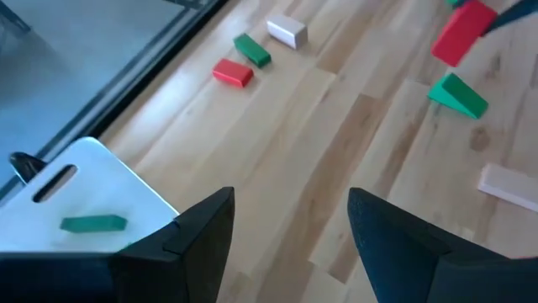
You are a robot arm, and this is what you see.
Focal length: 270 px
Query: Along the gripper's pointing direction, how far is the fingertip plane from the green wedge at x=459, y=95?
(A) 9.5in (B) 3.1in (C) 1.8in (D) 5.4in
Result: A
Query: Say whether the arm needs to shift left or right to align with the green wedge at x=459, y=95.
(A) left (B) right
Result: B
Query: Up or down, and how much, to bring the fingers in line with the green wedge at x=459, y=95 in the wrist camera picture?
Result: up 0.4in
